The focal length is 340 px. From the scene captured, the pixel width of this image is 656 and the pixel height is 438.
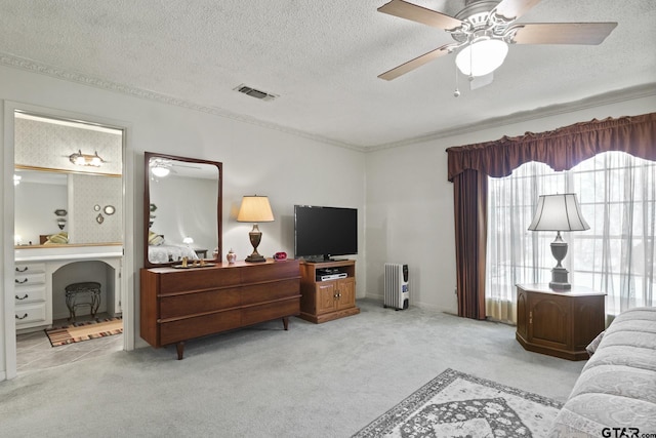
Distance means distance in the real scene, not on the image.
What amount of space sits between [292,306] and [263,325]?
0.48 m

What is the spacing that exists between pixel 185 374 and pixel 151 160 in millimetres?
2037

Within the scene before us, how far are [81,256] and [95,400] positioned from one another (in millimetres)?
2585

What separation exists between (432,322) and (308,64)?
329 cm

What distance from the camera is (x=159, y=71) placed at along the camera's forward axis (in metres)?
2.94

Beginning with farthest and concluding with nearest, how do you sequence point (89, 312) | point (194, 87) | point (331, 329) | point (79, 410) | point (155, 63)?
1. point (89, 312)
2. point (331, 329)
3. point (194, 87)
4. point (155, 63)
5. point (79, 410)

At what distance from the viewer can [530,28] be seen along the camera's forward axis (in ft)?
5.82

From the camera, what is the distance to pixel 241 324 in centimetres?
351

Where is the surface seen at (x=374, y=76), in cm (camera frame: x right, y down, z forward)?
(41, -126, 303)

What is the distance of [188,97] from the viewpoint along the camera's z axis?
3.56m

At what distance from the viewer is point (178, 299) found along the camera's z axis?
3098mm

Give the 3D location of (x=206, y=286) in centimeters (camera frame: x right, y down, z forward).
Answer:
(-116, 65, 328)

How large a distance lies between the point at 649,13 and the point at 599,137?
1.68 m

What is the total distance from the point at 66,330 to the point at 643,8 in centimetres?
590

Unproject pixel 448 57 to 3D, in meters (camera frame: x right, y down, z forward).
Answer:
(0.95, -1.27, 2.71)

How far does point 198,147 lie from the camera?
12.5 feet

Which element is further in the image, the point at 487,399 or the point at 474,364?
the point at 474,364

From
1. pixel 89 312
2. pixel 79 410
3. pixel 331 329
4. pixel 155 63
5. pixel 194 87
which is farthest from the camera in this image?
pixel 89 312

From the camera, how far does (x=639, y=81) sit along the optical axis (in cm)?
313

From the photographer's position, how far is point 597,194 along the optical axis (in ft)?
11.9

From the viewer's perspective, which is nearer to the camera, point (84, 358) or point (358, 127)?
point (84, 358)

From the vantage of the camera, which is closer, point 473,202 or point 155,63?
point 155,63

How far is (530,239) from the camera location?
4047mm
